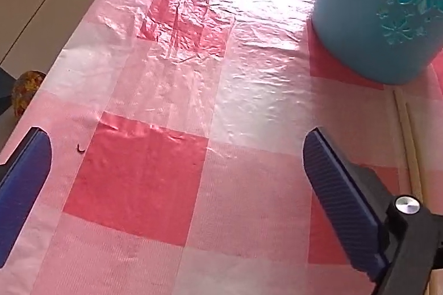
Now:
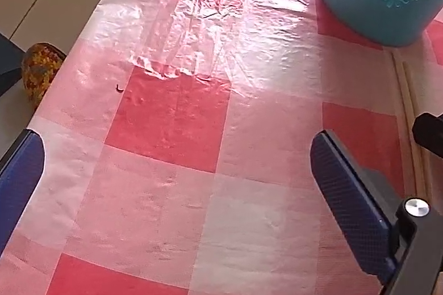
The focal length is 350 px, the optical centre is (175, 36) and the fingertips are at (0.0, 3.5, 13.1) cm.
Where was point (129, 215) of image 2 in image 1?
[88, 292]
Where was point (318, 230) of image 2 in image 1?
out of view
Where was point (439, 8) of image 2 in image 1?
out of view
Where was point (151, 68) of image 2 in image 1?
[117, 126]
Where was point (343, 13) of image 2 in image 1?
[339, 50]
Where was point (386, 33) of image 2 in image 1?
[387, 70]
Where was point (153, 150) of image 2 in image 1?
[115, 219]
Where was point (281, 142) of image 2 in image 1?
[262, 209]
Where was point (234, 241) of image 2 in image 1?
out of view
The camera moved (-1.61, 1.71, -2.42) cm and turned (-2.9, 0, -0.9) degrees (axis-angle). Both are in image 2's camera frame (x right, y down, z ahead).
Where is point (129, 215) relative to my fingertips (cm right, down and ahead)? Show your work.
In image 1: (88, 292)
Lens distortion: too large to triangulate
Estimated depth ~ 13.7 cm
Right of the camera ~ -2.0 cm
Down from the camera ~ 7.8 cm
Offset = (right, down, depth) - fingertips = (-2.0, 7.8, 13.7) - (0.0, 3.5, 13.1) = (-2.0, 4.3, 0.6) cm
Would closing now pinch that exact spot? no
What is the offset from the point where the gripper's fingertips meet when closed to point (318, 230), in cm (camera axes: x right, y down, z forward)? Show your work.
In image 1: out of view, so can't triangulate
Estimated depth ~ 13.6 cm
Right of the camera ~ 6.7 cm
Down from the camera ~ 9.1 cm
Offset = (right, down, depth) - fingertips = (6.7, 9.1, 13.6) - (0.0, 3.5, 13.1) = (6.7, 5.6, 0.5) cm
Would closing now pinch that exact spot? no
